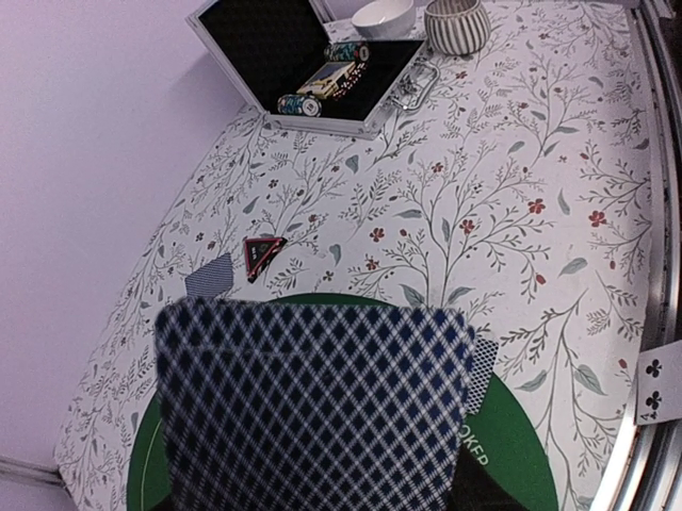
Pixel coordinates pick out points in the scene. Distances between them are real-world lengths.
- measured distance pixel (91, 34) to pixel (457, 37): 57.4 centimetres
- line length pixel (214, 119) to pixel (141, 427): 55.8 centimetres
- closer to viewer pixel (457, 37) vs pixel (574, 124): pixel (574, 124)
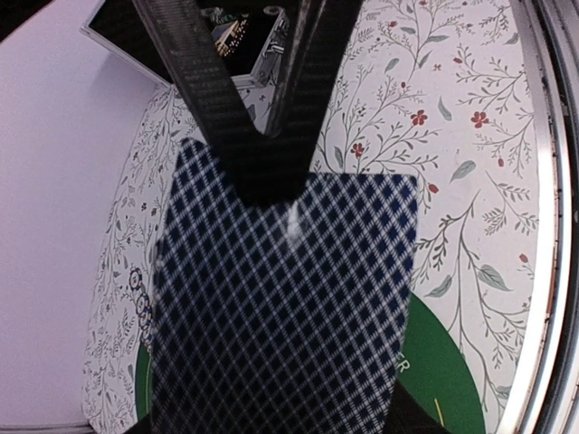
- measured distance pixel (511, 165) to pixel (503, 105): 6.4 centimetres
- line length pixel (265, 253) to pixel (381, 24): 39.7 centimetres
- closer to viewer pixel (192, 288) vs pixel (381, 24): pixel (192, 288)
